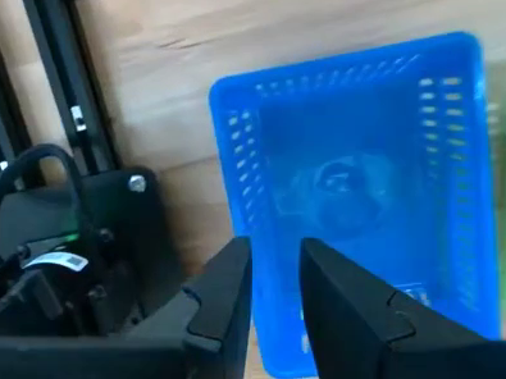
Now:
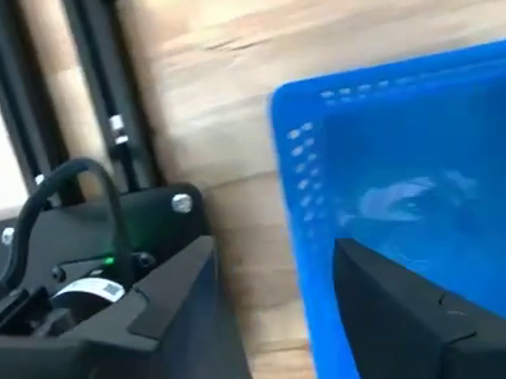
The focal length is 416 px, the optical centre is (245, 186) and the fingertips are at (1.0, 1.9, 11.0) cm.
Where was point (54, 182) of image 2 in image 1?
[18, 167]
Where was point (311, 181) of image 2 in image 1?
[248, 162]
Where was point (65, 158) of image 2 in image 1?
[28, 144]
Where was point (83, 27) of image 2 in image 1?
[44, 25]
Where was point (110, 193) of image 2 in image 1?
[74, 176]
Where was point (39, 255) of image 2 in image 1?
[5, 235]
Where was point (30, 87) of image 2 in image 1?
out of view
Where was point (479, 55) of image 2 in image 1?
[377, 56]
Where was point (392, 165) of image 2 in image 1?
[317, 149]
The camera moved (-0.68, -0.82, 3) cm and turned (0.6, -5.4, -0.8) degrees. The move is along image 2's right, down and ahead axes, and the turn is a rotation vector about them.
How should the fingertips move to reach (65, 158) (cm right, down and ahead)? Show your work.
Match in image 1: (28, 144)
Lens distortion: small, but the shift is too small to rely on once the turn is undone
Depth by eye: about 23.1 cm
Right of the camera = (x - centre x) * depth / focal length = (65 - 245) * 23.1 / 416 = -10.0 cm
Down from the camera = (y - centre y) * depth / focal length = (158 - 186) * 23.1 / 416 = -1.6 cm
Offset = (right, down, depth) - fingertips = (-10.0, -1.6, 23.1) - (1.0, 1.9, 11.0) = (-11.0, -3.5, 12.1) cm
Between the fingers? no
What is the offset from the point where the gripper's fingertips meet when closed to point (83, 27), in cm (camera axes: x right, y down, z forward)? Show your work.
Match in image 1: (44, 25)
Lens distortion: small, but the shift is too small to rely on once the turn is undone
Depth by eye: about 20.0 cm
Right of the camera = (x - centre x) * depth / focal length = (83 - 245) * 20.0 / 416 = -7.8 cm
Down from the camera = (y - centre y) * depth / focal length = (27 - 186) * 20.0 / 416 = -7.6 cm
Offset = (right, down, depth) - fingertips = (-7.8, -7.6, 20.0) - (1.0, 1.9, 11.0) = (-8.8, -9.5, 9.0) cm
Between the fingers? no
